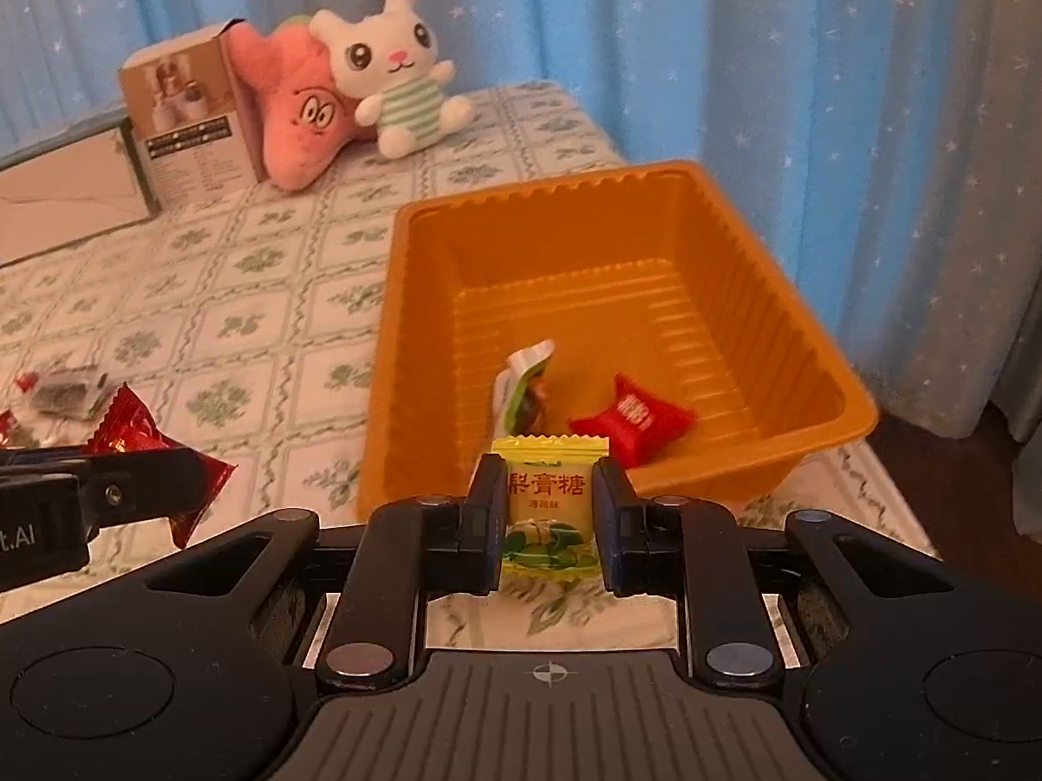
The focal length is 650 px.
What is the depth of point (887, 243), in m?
1.06
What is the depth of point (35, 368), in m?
0.45
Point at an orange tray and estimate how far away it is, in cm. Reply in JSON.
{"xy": [644, 278], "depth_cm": 45.5}
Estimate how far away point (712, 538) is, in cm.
8.5
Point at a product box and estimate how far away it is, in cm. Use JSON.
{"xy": [196, 122], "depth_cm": 63.1}
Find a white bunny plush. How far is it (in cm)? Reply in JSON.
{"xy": [384, 63], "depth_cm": 62.2}
